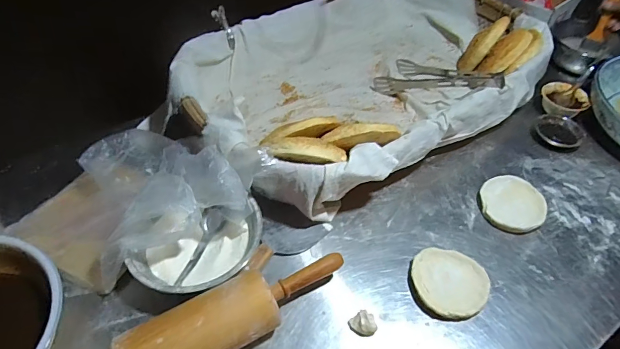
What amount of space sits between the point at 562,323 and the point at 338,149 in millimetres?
396

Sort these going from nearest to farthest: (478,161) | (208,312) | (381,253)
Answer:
1. (208,312)
2. (381,253)
3. (478,161)

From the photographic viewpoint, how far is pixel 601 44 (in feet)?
2.844

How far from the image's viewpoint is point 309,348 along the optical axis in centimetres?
52.7

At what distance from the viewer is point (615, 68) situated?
0.811 meters

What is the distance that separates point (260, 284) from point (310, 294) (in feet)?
0.329

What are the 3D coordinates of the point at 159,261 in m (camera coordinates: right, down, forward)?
(-0.218, 0.126, 0.584)

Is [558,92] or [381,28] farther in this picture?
[381,28]

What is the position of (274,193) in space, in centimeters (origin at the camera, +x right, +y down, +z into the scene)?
(-5.5, 2.9, 61.2)

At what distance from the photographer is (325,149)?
1.878 feet

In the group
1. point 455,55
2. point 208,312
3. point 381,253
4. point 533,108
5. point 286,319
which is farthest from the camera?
point 455,55

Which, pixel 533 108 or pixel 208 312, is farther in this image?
pixel 533 108

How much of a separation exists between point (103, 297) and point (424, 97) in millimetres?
664

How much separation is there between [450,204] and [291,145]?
0.992 ft

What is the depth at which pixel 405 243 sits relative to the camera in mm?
629

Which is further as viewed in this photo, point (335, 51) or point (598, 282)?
point (335, 51)

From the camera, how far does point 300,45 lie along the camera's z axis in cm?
91.4

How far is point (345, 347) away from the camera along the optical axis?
529mm

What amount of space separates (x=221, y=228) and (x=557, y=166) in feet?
2.019

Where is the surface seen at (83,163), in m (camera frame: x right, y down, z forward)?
(-0.357, -0.018, 0.639)

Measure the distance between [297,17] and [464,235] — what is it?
1.928ft

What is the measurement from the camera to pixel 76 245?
595mm

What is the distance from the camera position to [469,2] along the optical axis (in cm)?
91.9
